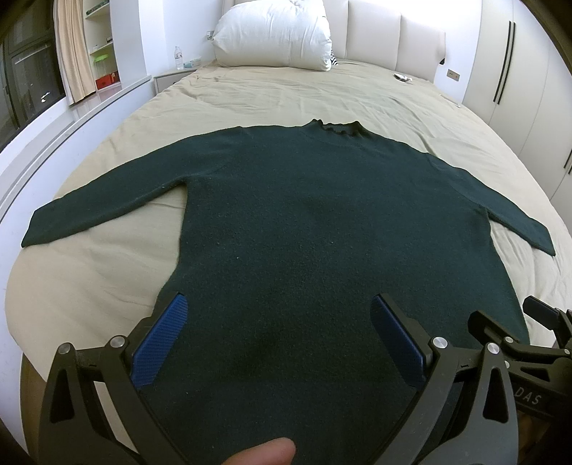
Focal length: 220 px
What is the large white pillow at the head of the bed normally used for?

It is normally used for resting your head on while lying down.

Which sits closer to the camera, the beige bed seen at (278, 95) or the dark green sweater seen at (302, 221), in this frame?

The dark green sweater

Tell me the distance between the camera and the surface at (402, 88). No need to be exact.

34 inches

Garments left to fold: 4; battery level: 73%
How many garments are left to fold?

There are 4 garments left to fold.

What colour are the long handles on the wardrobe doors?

The long wardrobe handles are black.

Which is closer to where the photo was taken from, the surface at (276, 353) or the surface at (413, 366)?

The surface at (413, 366)

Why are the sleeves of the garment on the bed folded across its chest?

They aren't; they're spread out sideways.

